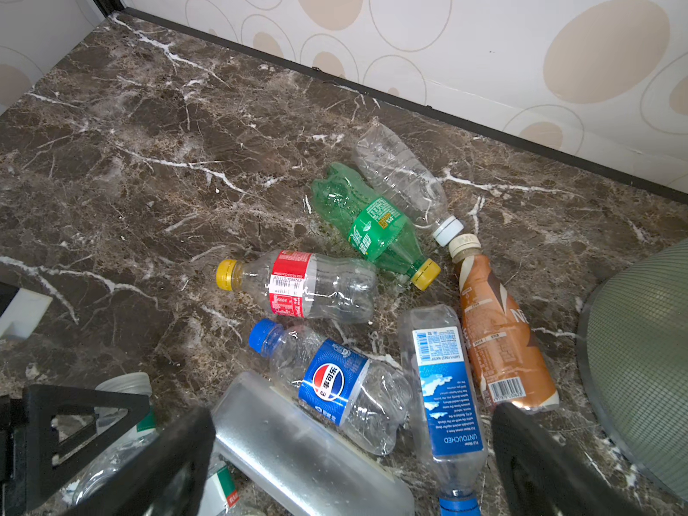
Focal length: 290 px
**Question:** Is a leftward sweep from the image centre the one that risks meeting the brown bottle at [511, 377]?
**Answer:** No

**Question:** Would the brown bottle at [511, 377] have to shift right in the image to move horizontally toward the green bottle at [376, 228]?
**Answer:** No

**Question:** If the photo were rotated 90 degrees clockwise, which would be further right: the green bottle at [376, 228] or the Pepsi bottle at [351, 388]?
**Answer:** The green bottle

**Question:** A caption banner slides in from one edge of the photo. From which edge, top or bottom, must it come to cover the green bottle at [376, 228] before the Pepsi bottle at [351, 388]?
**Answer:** Top

